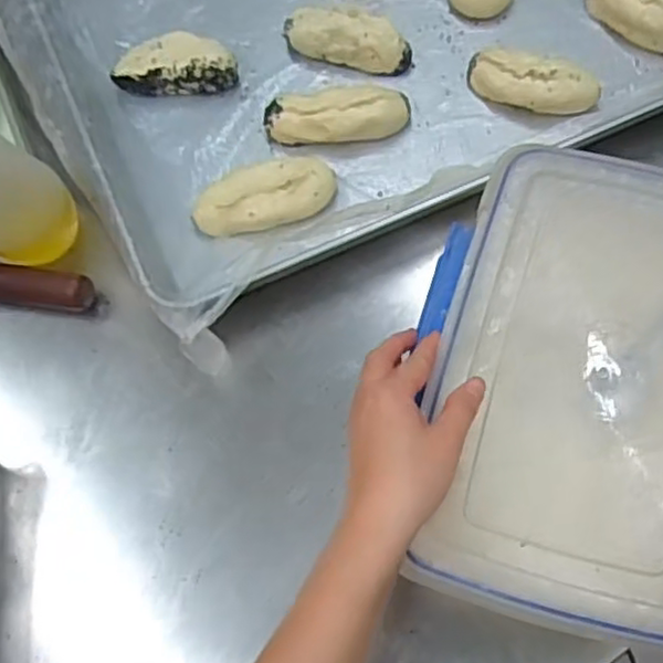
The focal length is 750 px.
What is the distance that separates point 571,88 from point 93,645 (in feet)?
1.866

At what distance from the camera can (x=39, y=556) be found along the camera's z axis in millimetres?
583

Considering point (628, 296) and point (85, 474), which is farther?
point (85, 474)

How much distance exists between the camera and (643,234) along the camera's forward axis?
478 mm

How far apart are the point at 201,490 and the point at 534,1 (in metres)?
0.524

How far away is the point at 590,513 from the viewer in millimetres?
423

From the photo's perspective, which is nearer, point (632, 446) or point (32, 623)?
point (632, 446)

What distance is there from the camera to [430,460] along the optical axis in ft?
1.330

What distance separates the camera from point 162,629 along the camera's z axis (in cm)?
53.7

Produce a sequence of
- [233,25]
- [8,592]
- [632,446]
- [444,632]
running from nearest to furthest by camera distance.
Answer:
[632,446] → [444,632] → [8,592] → [233,25]

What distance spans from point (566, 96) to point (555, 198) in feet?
0.594

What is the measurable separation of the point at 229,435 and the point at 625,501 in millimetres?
302

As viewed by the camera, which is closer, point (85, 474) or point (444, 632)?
point (444, 632)

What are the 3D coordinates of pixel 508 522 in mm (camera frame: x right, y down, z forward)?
(106, 113, 426)

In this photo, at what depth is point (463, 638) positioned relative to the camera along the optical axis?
50.8 centimetres

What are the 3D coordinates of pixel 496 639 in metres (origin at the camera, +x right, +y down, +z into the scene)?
(0.118, 0.218, 0.504)

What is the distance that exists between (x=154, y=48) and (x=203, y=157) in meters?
0.107

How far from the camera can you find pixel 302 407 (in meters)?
0.585

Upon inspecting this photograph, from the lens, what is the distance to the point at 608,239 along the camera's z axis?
1.578 ft

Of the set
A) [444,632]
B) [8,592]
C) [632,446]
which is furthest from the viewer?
[8,592]

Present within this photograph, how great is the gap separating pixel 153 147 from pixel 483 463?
411 mm

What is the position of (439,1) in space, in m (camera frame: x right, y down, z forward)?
(0.105, -0.306, 0.714)

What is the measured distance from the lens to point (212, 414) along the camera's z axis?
23.45 inches
